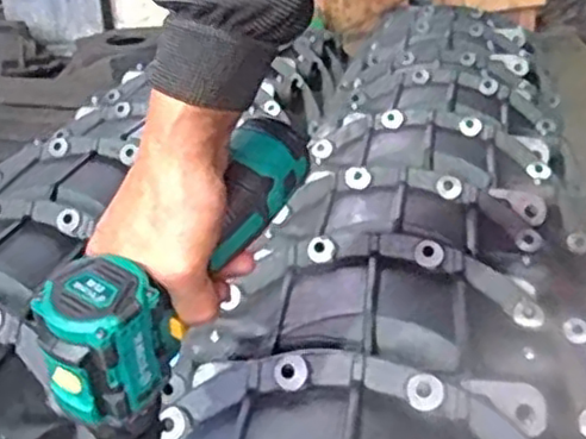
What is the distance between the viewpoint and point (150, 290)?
40.7 centimetres

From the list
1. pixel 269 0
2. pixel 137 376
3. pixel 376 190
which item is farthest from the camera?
pixel 376 190

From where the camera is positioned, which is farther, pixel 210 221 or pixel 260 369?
pixel 260 369

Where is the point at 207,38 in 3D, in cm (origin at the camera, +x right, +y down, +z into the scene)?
(-4.4, -9.4, 38.4)

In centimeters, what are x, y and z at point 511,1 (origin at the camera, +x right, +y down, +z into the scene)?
(60.8, -61.0, 209.3)

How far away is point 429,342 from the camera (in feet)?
2.042

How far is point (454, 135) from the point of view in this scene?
0.950 meters

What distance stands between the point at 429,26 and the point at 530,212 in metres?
0.664

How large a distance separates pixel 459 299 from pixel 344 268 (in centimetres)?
10.3

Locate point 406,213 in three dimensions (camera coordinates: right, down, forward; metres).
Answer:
(0.114, -0.008, 0.784)

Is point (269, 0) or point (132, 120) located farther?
point (132, 120)

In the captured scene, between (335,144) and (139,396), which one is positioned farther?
(335,144)

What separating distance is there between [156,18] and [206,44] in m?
1.802

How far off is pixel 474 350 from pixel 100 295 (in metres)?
0.336

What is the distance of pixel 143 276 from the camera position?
1.355 feet

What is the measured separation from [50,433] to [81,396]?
21.3cm

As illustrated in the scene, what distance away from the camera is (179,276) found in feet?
1.365

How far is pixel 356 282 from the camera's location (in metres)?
0.678

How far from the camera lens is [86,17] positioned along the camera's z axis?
2082 millimetres

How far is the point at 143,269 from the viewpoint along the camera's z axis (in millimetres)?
419

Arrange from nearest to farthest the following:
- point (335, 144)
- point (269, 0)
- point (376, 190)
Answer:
point (269, 0)
point (376, 190)
point (335, 144)

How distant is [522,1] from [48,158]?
1.603 metres

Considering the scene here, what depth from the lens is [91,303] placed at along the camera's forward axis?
0.397 metres
